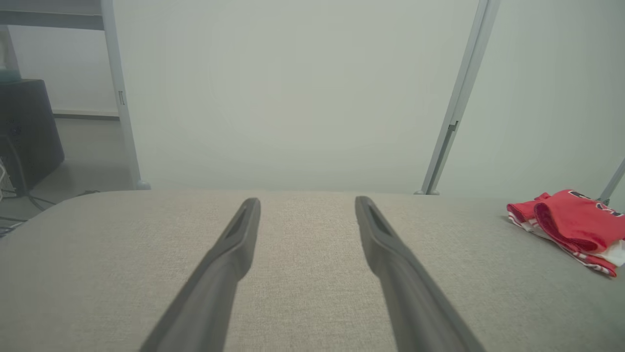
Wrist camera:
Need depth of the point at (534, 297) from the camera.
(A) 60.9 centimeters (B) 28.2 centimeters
(B) 28.2 centimeters
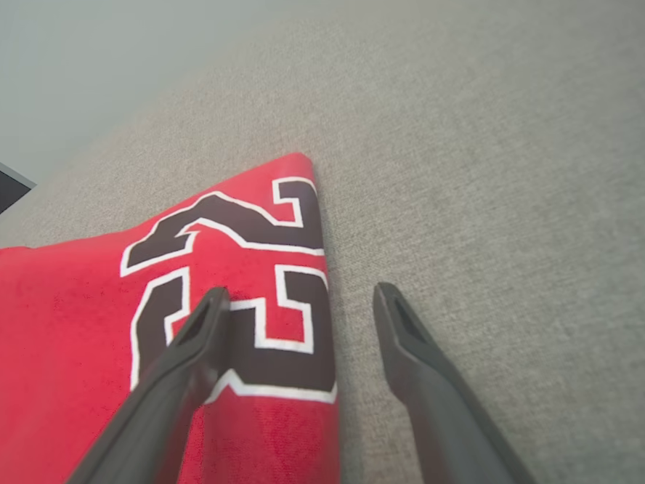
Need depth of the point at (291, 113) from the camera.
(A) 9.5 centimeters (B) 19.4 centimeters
(B) 19.4 centimeters
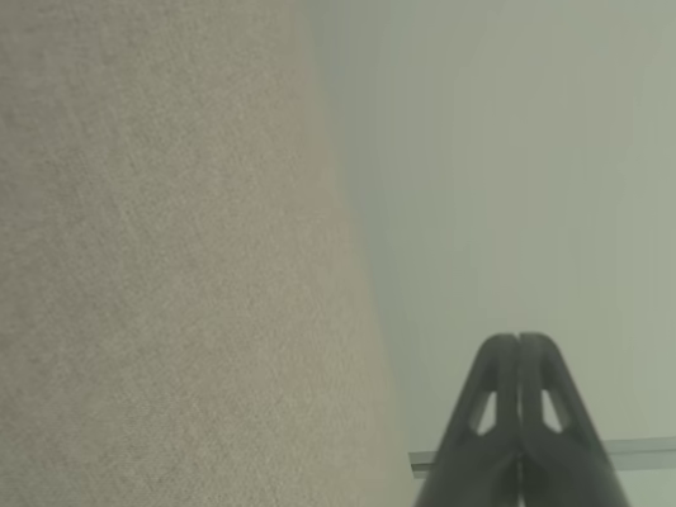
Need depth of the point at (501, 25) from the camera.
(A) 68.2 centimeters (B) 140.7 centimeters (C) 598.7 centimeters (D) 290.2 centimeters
(A) 68.2 centimeters
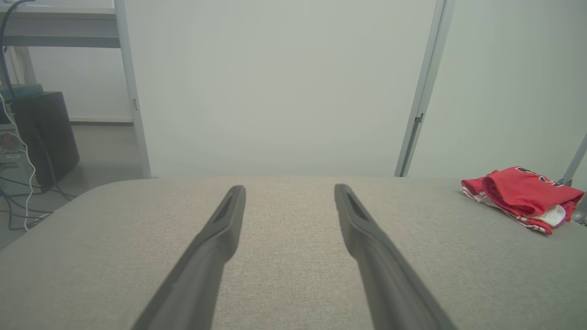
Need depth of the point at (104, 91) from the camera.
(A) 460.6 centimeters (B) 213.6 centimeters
(B) 213.6 centimeters
